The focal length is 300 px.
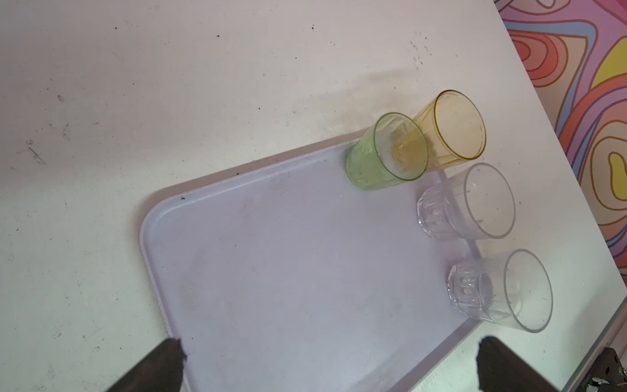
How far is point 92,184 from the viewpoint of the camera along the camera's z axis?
276 mm

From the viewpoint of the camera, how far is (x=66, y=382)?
0.800ft

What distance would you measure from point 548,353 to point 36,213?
64.7cm

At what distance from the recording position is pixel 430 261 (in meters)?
0.40

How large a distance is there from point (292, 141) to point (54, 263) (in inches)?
9.37

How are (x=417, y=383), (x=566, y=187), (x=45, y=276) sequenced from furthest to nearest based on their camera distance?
1. (x=566, y=187)
2. (x=417, y=383)
3. (x=45, y=276)

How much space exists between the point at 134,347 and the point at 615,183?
0.85 meters

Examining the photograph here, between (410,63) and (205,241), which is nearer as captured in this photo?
(205,241)

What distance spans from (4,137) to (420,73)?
50.0 cm

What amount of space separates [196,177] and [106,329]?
5.48 inches

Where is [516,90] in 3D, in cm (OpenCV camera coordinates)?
(40.8, -19.8, 57.9)

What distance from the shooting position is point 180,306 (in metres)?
0.28

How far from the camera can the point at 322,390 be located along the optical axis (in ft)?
1.02

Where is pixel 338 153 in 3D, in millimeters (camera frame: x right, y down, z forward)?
(33, -51, 380)

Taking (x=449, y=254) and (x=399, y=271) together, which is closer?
(x=399, y=271)

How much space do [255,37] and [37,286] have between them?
1.023 ft

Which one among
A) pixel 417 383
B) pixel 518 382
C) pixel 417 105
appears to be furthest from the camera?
pixel 417 105

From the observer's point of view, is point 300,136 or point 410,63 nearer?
point 300,136

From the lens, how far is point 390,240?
1.252ft

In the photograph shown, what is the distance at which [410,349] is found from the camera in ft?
1.18

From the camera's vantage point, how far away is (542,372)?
43.7 cm

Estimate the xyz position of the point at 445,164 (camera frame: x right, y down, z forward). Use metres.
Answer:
(0.161, -0.036, 0.359)

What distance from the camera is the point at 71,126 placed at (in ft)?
0.92
